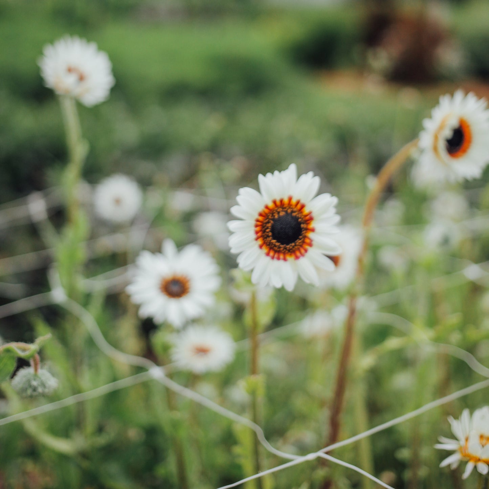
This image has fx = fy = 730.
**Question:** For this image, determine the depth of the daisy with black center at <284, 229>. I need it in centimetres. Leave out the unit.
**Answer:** 44.1

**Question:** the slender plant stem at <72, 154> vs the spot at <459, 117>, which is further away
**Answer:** slender plant stem at <72, 154>

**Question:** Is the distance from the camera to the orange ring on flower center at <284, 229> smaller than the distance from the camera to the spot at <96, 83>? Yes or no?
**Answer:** yes

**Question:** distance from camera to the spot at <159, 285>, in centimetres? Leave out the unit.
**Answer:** 55.3

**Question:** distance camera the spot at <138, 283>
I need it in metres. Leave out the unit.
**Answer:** 0.546

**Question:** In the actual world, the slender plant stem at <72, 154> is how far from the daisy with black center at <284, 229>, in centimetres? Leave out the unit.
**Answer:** 25.1

